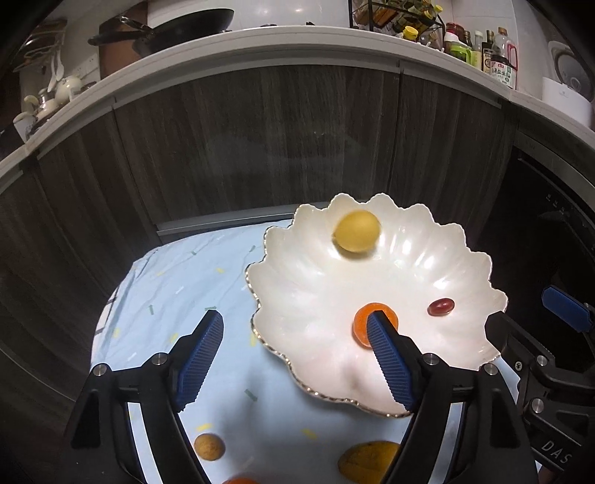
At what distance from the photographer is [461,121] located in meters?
0.374

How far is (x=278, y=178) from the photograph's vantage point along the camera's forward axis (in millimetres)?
466

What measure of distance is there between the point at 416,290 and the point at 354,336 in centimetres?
10.9

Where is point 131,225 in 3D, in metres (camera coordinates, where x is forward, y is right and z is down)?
(0.484, -0.427, -0.072)

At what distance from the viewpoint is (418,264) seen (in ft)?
0.932

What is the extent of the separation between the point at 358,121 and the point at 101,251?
780mm

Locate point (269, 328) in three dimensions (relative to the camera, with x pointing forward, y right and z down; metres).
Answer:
(0.187, -0.022, 0.064)

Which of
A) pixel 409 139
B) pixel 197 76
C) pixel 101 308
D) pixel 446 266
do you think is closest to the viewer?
pixel 446 266

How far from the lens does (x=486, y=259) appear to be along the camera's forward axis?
0.206m

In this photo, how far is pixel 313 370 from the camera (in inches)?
7.00

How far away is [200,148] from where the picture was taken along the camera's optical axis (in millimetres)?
396

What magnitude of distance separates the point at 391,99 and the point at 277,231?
1.202 feet

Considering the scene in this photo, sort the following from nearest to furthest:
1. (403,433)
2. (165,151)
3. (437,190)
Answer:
(403,433) → (165,151) → (437,190)

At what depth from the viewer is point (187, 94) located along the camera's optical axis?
31.4 cm

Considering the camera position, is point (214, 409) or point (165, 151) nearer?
point (214, 409)

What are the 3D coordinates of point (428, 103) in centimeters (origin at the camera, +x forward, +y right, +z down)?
(35.4, 29.3, -32.6)

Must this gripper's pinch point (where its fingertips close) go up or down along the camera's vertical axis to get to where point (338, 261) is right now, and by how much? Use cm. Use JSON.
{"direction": "up", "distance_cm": 2.4}

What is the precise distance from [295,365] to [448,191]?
2.007ft

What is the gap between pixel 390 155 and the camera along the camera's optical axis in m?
0.444

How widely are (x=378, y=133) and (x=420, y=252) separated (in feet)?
0.909

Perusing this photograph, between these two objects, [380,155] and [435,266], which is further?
[380,155]

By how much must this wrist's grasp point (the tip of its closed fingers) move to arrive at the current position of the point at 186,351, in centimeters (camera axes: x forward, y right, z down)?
(-5.5, -4.2, 0.3)

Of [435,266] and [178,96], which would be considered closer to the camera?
[435,266]

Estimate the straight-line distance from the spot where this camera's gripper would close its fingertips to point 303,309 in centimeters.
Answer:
12.4

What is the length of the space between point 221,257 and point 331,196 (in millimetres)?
298

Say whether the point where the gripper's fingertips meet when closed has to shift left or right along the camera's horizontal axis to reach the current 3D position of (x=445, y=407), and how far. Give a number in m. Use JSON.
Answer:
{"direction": "right", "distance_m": 0.047}

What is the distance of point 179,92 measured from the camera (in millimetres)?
307
